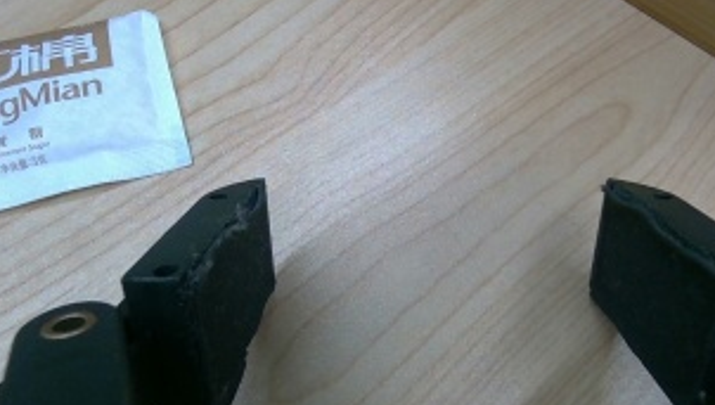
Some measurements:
> How much is the distance from the surface at (100, 221) to the surface at (417, 60)?
8.2 centimetres
> What's the depth of the surface at (363, 387) in this frame?
9.3 centimetres
> The surface at (529, 155) — depth?
11.5 centimetres
> camera to the white HongMian sachet at (29, 112) distance pls
12.3 centimetres
> Find the depth of the surface at (701, 152).
11.2 centimetres
